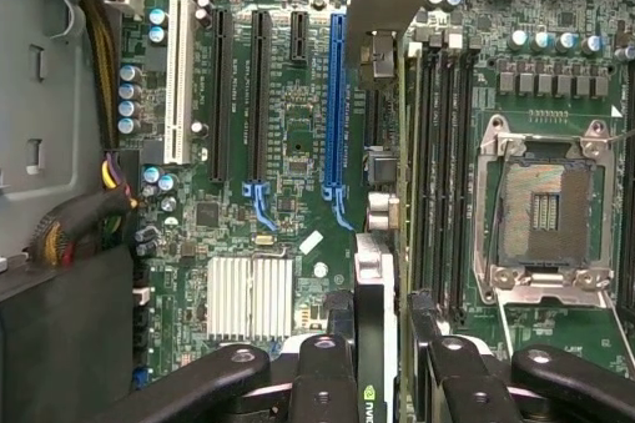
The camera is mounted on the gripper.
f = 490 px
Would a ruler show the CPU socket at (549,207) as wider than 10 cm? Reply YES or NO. NO
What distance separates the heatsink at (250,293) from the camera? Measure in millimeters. Looks like 261 mm.
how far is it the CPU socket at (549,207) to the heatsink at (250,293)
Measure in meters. It comes to 0.168 m.
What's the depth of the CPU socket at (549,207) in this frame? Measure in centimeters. Around 26.8 cm.
